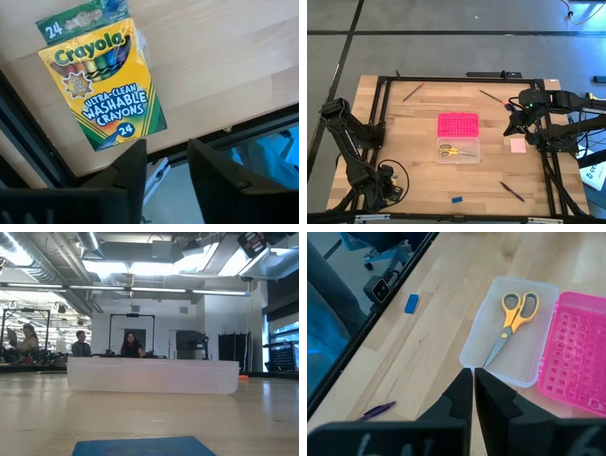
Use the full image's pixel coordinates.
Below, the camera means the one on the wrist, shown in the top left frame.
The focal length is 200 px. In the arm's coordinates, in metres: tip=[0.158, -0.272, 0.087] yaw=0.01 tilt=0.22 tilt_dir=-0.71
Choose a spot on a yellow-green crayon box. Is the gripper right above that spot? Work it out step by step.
Yellow-green crayon box: pixel (100, 78)
Where the gripper would land: (145, 100)
Error right in the picture: about -0.035 m
Error up in the picture: about 0.019 m
Picture right, in the arm's axes = (cos(yaw), sin(yaw)) = (cos(0.01), sin(0.01)) = (1.000, 0.010)
Picture up, in the arm's axes = (-sin(yaw), cos(yaw)) = (-0.010, 1.000)
Move = error right * picture right + error up * picture up = -0.035 * (1.000, 0.010) + 0.019 * (-0.010, 1.000) = (-0.035, 0.019) m
New position = tip + move = (0.158, -0.272) + (-0.035, 0.019) = (0.123, -0.253) m
Distance to move = sqrt((-0.035)^2 + 0.019^2) = 0.040 m
Lined up (within 0.02 m)? 0.040 >= 0.02, so no
